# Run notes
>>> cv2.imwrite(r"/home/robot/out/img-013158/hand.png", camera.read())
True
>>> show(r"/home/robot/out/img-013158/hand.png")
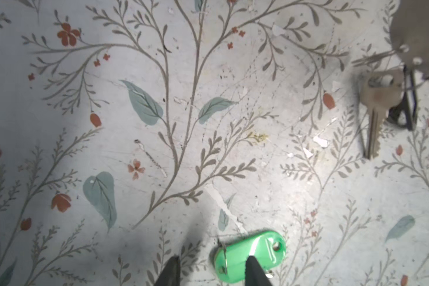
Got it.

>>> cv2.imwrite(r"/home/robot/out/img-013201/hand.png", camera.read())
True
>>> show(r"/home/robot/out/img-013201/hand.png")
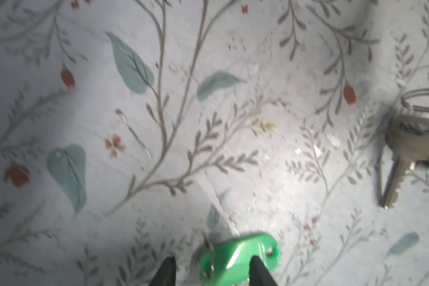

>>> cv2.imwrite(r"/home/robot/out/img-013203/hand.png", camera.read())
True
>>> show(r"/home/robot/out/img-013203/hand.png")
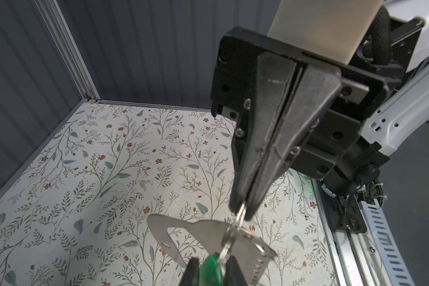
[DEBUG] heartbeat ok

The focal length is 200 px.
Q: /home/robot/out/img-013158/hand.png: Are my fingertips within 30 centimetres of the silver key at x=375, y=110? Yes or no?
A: Yes
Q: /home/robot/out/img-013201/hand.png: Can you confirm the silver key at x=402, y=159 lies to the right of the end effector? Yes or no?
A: Yes
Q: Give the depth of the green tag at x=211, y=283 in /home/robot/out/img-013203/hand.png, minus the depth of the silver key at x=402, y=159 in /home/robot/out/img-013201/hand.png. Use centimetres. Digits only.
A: -2.9
